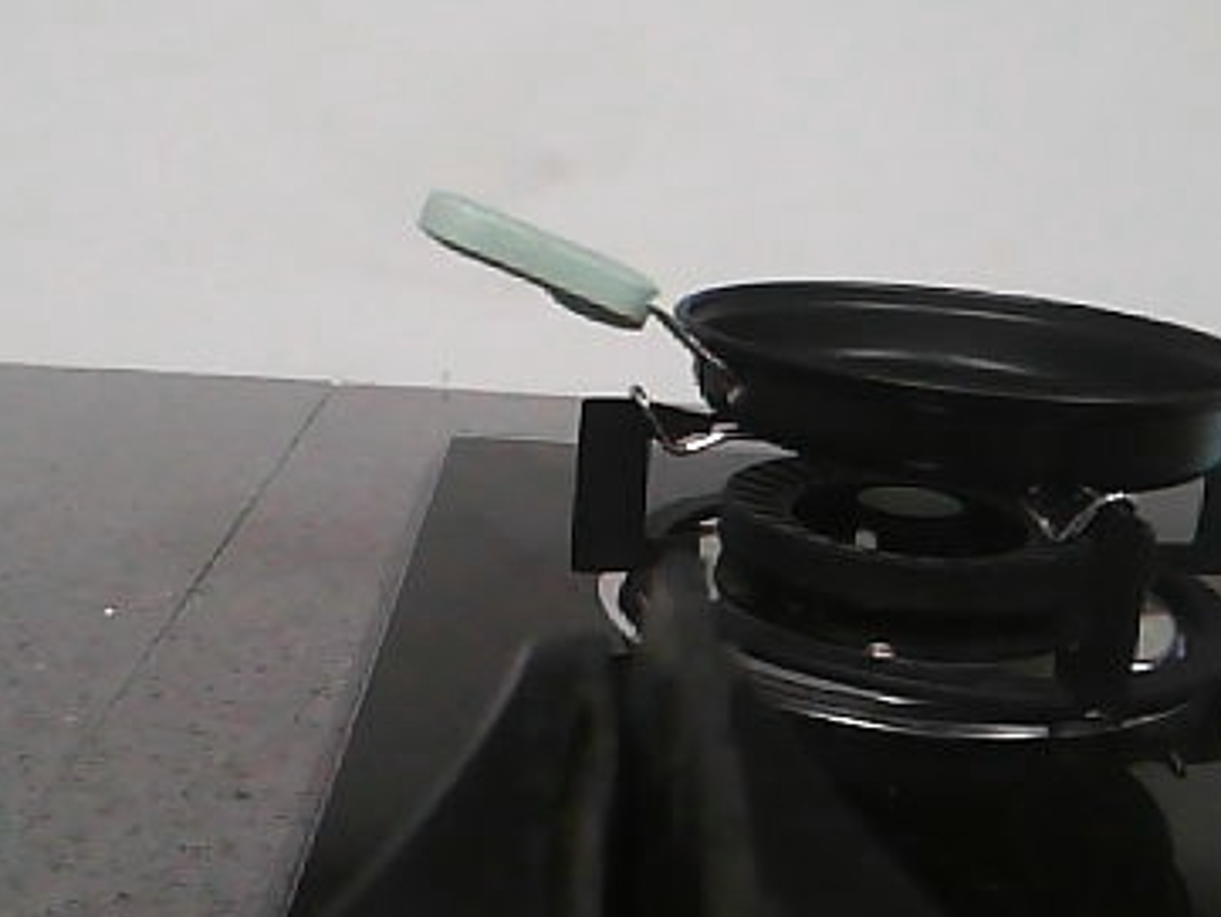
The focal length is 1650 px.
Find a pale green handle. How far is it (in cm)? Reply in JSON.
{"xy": [583, 279], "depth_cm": 42.3}
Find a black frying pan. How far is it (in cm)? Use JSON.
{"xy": [867, 407], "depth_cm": 40.0}
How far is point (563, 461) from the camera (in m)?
0.64
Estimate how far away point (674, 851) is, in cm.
9.2
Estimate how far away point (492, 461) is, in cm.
63.1
